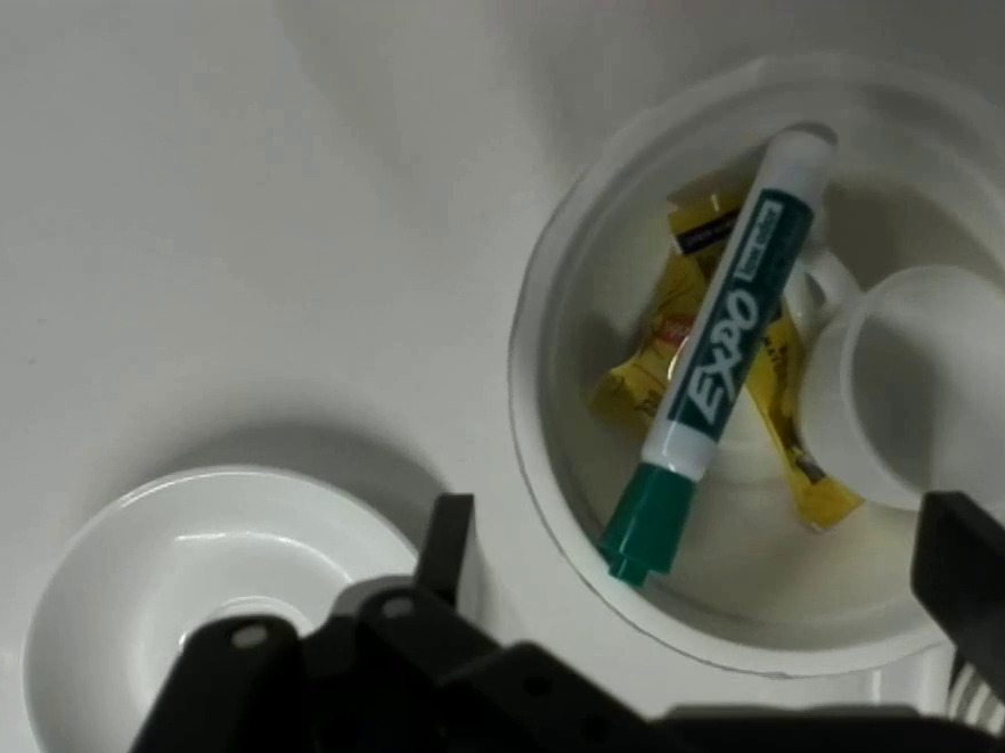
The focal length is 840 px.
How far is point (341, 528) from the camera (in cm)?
23.1
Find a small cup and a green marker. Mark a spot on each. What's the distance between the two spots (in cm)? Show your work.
Small cup: pixel (983, 389), depth ≈ 20.3 cm
Green marker: pixel (726, 341), depth ≈ 18.9 cm
Difference in the image plane ≈ 6.6 cm
Depth difference = 20.3 - 18.9 = 1.4 cm
Straight-line distance = √(difference in the image plane² + depth difference²) = √(6.6² + 1.4²) = 6.7 cm
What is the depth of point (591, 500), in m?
0.204
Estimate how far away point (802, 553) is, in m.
0.237
